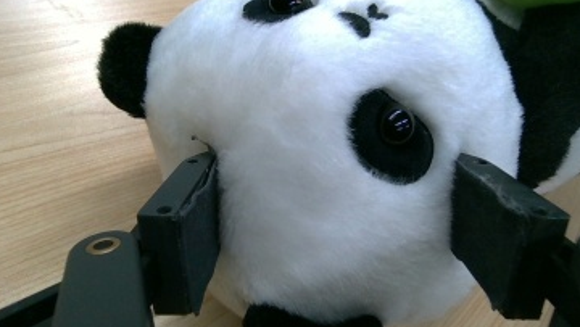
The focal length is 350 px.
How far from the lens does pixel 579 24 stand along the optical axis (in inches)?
4.05

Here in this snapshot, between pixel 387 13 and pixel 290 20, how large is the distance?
0.089 feet

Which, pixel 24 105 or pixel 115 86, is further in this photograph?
pixel 24 105

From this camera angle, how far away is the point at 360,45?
0.310 ft

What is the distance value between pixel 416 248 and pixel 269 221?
3.8cm

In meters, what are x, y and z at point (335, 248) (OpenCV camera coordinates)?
(0.012, 0.023, 0.094)

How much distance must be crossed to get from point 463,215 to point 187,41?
88mm

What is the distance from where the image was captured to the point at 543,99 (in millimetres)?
106

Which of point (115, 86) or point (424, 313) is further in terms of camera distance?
point (115, 86)

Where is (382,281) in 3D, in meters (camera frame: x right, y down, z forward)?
(0.024, 0.031, 0.090)

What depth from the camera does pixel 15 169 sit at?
152mm

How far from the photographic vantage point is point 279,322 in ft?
0.281

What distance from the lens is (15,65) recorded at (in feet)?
0.623

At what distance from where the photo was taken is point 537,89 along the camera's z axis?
105 mm

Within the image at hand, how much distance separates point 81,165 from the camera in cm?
16.1

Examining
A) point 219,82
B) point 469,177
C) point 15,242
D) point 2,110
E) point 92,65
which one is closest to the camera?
point 469,177

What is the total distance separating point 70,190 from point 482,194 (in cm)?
15.7

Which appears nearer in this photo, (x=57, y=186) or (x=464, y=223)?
(x=464, y=223)

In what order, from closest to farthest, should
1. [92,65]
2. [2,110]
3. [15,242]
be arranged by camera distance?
[15,242]
[2,110]
[92,65]

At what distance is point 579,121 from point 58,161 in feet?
0.671

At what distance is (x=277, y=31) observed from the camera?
98 mm

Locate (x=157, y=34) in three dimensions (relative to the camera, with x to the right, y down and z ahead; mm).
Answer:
(-43, -42, 115)

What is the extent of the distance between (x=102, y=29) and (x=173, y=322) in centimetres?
18.9
